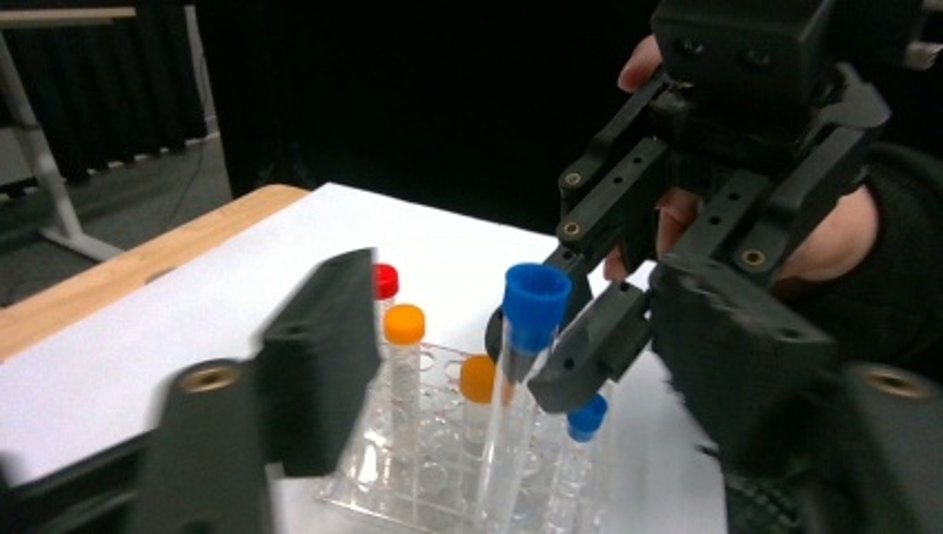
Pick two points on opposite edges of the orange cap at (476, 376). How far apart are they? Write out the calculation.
True span ≈ 2.1 cm
Edge pixels: (473, 401), (480, 355)
Span in pixels = √((480 − 473)² + (401 − 355)²) = 47 px
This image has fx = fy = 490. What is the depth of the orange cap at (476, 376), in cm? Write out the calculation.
Distance = focal length × true span / span in pixels = 490 × 2.1 / 47 = 21.9 cm
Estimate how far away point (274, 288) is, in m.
0.46
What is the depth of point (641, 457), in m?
0.33
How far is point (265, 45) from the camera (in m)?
1.32
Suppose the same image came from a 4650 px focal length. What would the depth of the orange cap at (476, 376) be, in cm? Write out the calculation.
Distance = focal length × true span / span in pixels = 4650 × 2.1 / 47 = 207.8 cm
